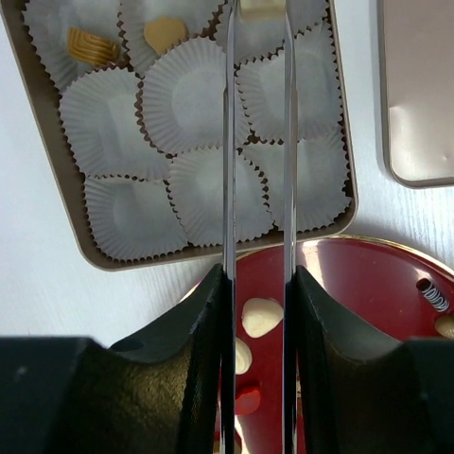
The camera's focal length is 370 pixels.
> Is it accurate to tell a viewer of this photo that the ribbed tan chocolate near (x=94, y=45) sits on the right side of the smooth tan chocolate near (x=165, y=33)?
No
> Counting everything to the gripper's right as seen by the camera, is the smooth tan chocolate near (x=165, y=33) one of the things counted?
No
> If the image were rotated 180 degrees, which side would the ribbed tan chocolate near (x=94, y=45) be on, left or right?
Right
